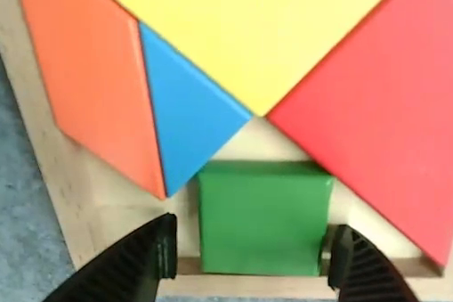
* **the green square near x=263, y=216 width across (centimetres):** 3.5
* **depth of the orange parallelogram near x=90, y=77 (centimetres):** 9.4
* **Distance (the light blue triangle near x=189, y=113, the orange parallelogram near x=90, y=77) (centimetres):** 2.4
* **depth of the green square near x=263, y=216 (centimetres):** 10.7
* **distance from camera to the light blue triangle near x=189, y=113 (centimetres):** 9.5
